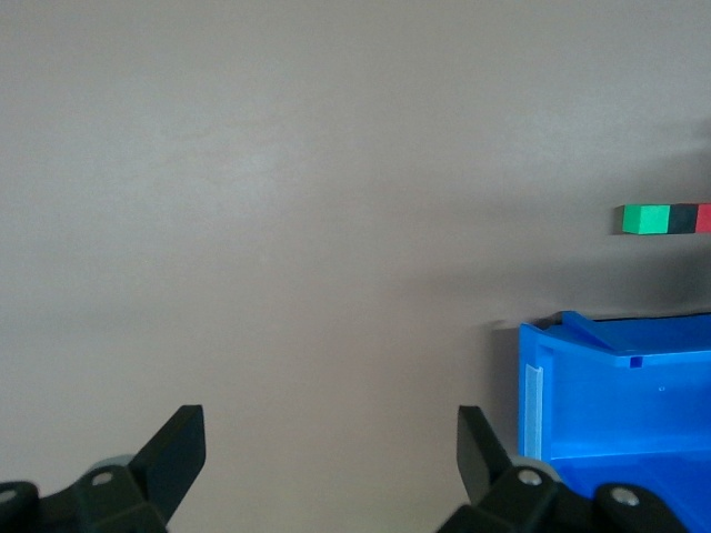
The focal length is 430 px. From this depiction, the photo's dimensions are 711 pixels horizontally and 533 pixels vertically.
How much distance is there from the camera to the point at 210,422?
61.6 cm

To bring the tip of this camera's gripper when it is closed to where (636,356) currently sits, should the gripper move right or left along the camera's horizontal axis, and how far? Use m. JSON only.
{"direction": "right", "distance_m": 0.290}

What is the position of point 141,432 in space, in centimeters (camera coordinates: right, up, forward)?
(-31.6, -23.5, 62.1)

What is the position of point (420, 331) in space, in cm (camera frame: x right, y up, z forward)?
(8.4, -8.2, 58.6)

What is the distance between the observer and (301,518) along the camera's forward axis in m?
0.641

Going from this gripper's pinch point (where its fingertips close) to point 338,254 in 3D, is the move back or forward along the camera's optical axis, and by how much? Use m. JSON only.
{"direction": "forward", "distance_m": 0.405}

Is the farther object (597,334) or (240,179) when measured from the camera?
(240,179)

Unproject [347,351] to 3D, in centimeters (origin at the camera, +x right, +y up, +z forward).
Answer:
(-1.6, -11.0, 59.3)

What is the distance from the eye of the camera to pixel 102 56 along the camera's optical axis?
20.84 inches

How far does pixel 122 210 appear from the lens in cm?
56.4

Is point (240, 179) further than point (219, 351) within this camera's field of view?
No

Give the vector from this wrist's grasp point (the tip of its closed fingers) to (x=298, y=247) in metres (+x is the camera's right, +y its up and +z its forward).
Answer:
(-0.069, 0.094, 0.404)

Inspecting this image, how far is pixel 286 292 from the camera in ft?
1.903

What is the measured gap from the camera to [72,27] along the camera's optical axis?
1.719 feet

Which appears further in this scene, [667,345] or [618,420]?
[618,420]

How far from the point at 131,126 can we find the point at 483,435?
580mm

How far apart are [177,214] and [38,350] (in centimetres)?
28.5

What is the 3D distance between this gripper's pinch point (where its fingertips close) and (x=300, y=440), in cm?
49.4

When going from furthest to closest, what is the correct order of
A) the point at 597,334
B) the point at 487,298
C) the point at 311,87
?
the point at 487,298 > the point at 311,87 > the point at 597,334

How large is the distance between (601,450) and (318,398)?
0.412m

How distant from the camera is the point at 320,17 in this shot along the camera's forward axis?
51.7cm

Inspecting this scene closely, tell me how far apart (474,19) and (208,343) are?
0.539 meters

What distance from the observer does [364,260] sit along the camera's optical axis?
1.870ft

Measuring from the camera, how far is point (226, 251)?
571 mm

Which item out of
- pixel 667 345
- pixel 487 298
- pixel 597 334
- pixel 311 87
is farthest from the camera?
pixel 487 298

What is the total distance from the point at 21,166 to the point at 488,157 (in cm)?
60.3

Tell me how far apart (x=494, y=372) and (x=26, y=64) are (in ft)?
2.378
